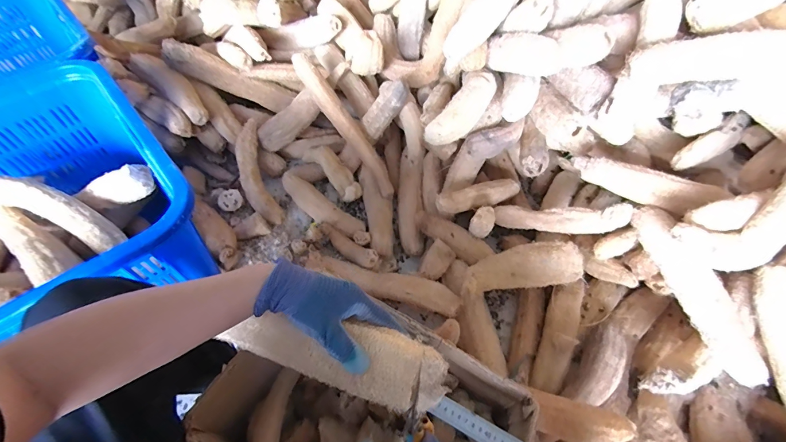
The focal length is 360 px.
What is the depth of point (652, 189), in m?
0.711
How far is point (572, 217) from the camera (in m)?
0.828
